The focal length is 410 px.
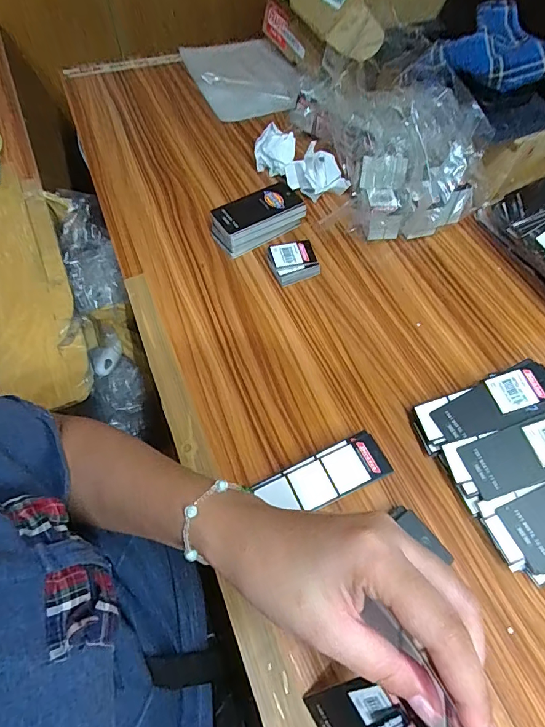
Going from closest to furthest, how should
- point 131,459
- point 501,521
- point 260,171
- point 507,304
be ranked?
point 131,459 → point 501,521 → point 507,304 → point 260,171

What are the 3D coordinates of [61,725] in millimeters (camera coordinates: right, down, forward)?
(-96, 166, 188)

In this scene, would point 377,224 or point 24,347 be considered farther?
point 377,224

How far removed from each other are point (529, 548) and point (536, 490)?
0.047m

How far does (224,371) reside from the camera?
0.436 meters

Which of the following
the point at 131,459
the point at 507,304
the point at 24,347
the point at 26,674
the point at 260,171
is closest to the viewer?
the point at 26,674

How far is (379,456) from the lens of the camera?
36.1 centimetres

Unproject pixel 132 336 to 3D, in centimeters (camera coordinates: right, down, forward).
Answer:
(-19.0, -3.7, 55.7)

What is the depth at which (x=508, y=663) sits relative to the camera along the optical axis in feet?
1.007

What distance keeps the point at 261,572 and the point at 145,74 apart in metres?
0.881

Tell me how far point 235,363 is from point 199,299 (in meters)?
0.098

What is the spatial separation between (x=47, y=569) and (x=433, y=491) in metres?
0.306

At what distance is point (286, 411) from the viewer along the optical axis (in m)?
0.416

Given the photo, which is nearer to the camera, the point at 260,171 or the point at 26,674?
the point at 26,674

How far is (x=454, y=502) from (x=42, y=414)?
0.350 m

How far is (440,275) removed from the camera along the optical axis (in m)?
0.528

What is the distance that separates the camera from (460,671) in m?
0.146

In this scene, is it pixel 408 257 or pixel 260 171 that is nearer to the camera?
pixel 408 257

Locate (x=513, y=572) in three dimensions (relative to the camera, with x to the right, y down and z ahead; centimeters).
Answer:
(19.4, 16.9, 33.0)

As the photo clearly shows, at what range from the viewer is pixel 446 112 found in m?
0.394

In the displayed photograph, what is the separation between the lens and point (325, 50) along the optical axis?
23.65 inches

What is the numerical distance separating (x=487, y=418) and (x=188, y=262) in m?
0.372

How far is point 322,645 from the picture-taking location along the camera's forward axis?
176 mm
